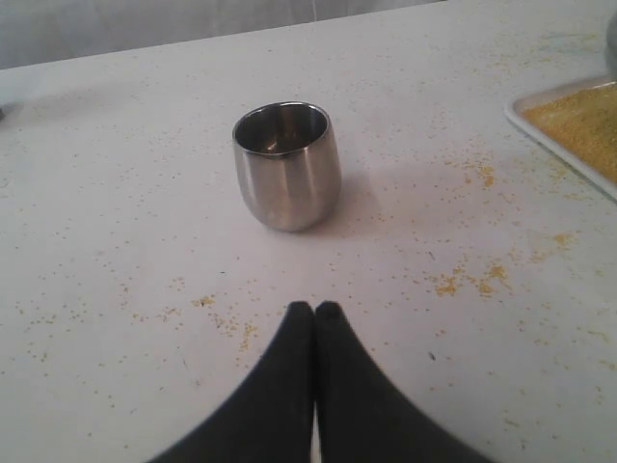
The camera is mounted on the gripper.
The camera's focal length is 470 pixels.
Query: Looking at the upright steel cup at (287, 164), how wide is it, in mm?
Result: Just about 73 millimeters.
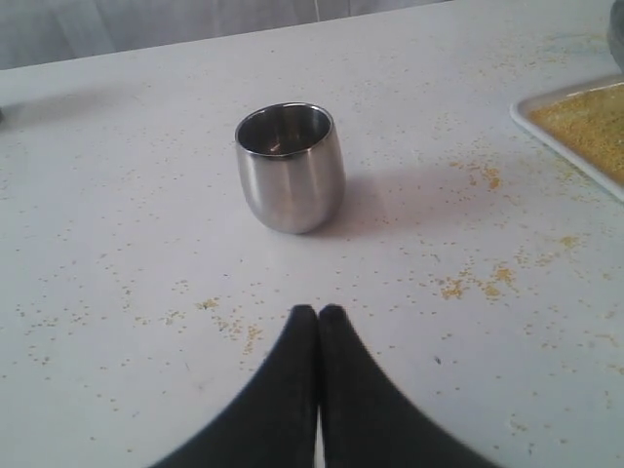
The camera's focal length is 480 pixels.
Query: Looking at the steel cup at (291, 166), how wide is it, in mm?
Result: Just about 71 millimeters.
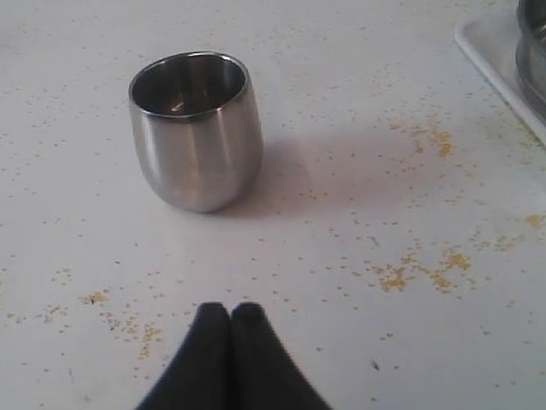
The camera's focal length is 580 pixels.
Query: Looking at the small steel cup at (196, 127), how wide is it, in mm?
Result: Just about 71 millimeters.
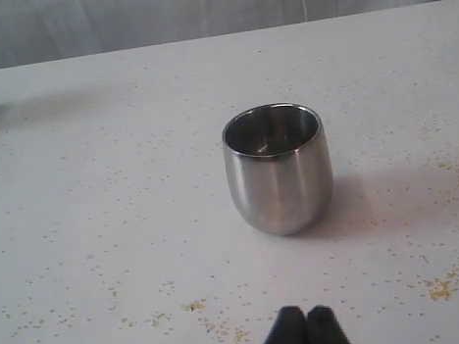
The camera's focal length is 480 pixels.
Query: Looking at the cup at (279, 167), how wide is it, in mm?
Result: Just about 73 millimeters.
